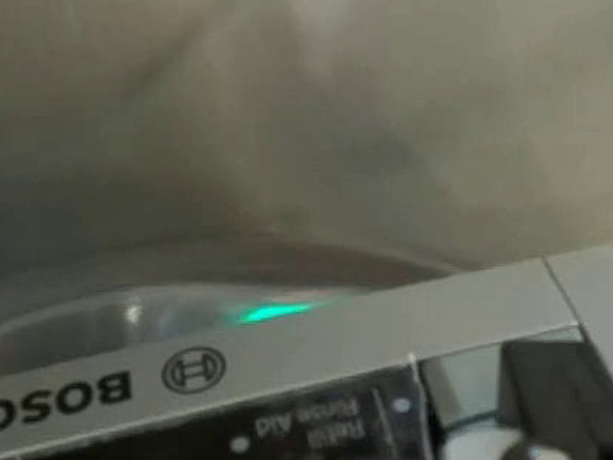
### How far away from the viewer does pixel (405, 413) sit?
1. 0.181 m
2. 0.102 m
1

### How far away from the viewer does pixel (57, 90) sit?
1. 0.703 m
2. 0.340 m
2

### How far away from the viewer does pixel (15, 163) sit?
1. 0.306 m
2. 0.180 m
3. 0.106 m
1

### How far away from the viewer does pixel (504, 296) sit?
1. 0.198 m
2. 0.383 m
1

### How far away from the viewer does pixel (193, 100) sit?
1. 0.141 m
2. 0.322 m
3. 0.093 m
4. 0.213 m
2

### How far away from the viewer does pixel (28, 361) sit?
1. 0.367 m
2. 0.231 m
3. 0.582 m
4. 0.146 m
2

